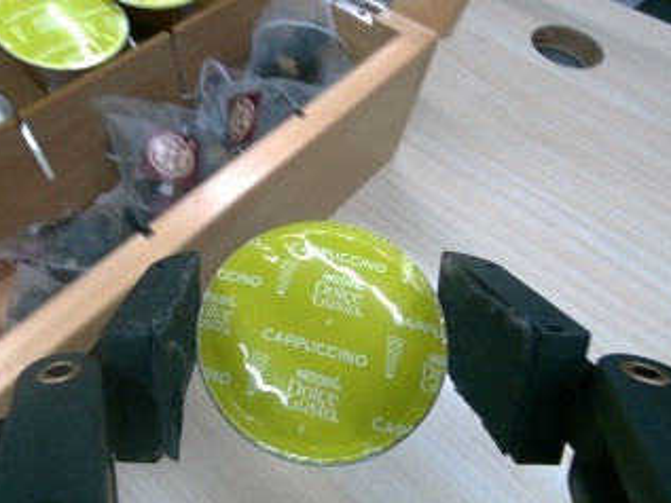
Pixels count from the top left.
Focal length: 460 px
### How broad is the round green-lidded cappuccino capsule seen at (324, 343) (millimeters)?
44 mm

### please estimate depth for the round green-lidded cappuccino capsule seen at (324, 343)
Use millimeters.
81 mm

